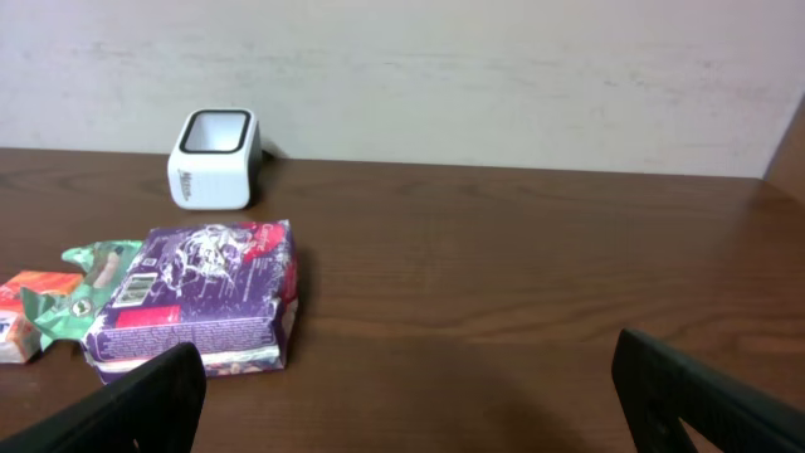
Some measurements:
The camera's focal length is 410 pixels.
Relative to the gripper, how far over to the left or right is the purple box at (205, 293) in centimetres?
Left 12.9 cm.
gripper pushed 40 cm where it points... still short of the purple box? Write 1 for yes and 0 for no.
0
